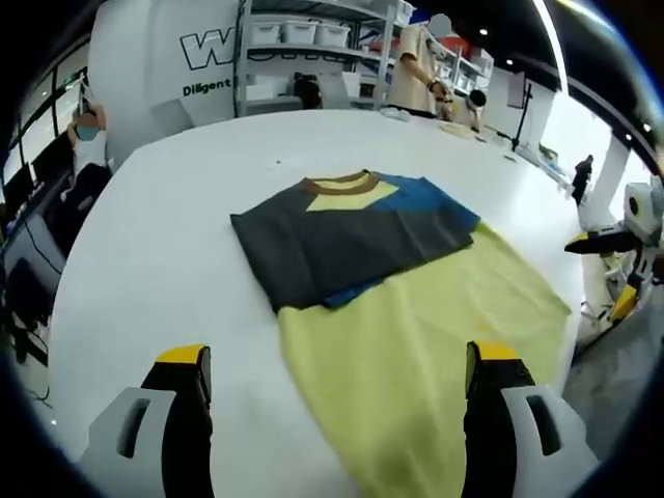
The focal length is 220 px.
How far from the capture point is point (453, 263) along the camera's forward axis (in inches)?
8.44

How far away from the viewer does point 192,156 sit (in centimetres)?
40.3

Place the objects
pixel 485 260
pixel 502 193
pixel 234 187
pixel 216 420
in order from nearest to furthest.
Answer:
1. pixel 216 420
2. pixel 485 260
3. pixel 234 187
4. pixel 502 193

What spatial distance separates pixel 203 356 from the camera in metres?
0.081

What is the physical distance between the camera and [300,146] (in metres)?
0.424

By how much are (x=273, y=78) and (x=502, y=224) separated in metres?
2.002

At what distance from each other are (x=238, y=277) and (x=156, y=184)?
13.19 inches

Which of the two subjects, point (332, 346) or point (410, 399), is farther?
point (332, 346)

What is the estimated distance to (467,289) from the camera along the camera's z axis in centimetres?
18.9

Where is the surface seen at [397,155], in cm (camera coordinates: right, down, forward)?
(13.0, -20.2, 43.3)

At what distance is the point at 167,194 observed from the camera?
287mm

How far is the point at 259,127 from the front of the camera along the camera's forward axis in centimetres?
54.7

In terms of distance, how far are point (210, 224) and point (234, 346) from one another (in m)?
0.162

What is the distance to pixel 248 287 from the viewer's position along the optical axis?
183mm

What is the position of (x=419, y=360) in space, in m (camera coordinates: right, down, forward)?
(0.060, 0.081, 0.138)

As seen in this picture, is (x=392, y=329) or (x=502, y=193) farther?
(x=502, y=193)

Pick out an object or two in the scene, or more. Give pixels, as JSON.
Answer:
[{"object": "dark grey sleeve panel", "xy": [332, 244]}, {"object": "brown collar", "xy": [340, 186]}, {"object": "blue panel", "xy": [431, 197]}]

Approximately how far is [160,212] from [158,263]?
0.388 feet
